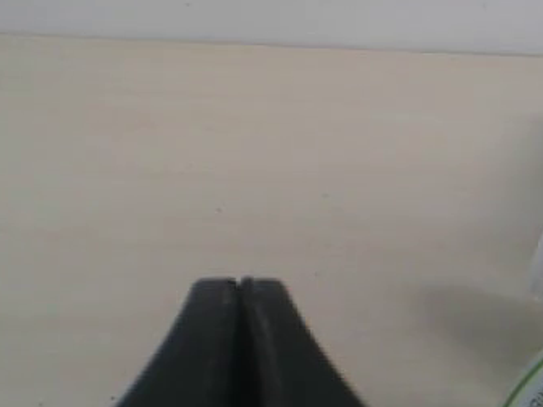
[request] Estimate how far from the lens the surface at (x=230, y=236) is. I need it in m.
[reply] Approx. 0.465 m.
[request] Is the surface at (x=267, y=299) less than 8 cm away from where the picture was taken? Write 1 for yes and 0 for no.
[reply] 0
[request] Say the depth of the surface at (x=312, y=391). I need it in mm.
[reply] Approx. 87 mm.
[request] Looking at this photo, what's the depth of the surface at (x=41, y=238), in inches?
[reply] Approx. 17.8 in.
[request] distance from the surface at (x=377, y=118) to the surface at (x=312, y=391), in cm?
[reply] Approx. 51.8 cm.
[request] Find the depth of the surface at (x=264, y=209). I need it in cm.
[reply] Approx. 49.0 cm.
